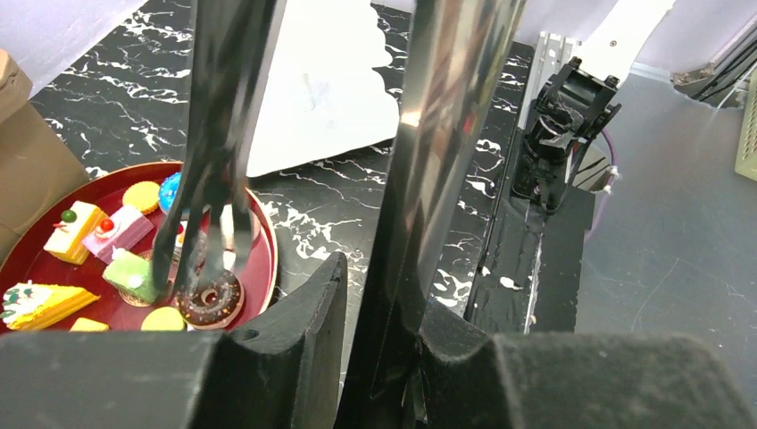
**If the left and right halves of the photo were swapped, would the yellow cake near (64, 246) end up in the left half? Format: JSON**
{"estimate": "no"}

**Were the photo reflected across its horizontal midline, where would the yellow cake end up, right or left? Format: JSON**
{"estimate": "left"}

